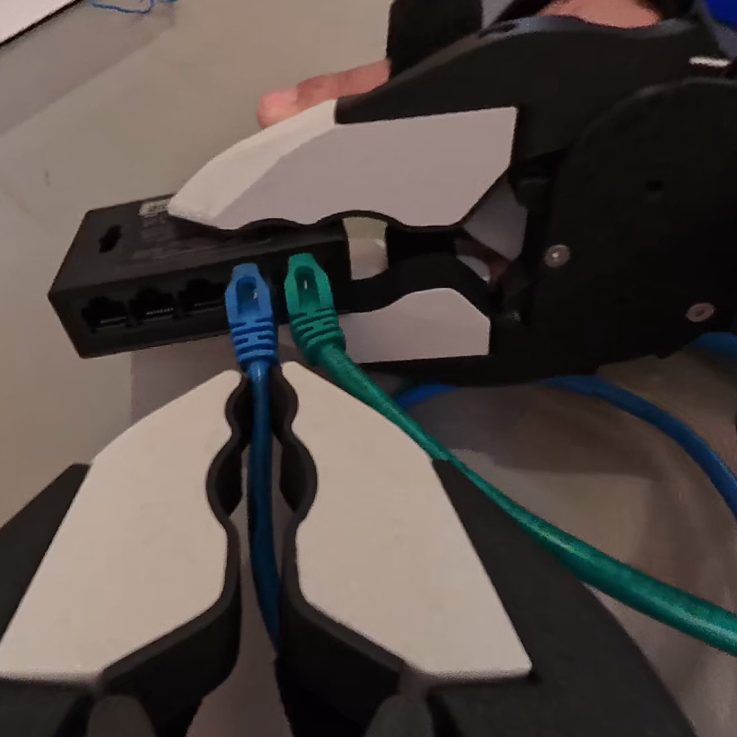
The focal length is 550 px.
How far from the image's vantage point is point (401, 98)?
132 mm

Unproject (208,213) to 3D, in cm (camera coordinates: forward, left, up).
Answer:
(14.9, 4.5, 4.2)

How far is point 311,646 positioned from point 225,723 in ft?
0.419

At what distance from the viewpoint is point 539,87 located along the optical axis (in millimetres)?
132

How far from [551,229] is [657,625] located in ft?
0.427

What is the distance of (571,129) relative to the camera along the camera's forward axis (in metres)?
0.137

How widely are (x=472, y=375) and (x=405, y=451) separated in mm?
87

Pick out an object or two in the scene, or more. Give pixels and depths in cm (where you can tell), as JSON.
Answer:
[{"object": "green cord", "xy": [311, 306]}, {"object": "blue cord", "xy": [255, 327]}, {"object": "black switch", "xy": [138, 278], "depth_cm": 14.6}]

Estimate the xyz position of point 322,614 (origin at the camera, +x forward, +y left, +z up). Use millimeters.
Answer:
(67, 6, -31)

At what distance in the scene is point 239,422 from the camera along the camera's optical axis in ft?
0.362

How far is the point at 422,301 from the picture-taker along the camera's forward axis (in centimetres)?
16.5

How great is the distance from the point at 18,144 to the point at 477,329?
25.2cm

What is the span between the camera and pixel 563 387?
0.725 ft

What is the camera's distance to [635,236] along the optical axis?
0.150 meters

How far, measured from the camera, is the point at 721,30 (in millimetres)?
308
